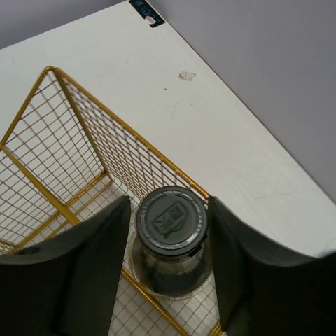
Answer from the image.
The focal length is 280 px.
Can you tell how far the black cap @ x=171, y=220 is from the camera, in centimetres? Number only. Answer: 11.5
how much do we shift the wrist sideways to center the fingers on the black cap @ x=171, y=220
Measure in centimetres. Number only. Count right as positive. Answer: 0.3
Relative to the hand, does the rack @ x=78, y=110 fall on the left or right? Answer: left
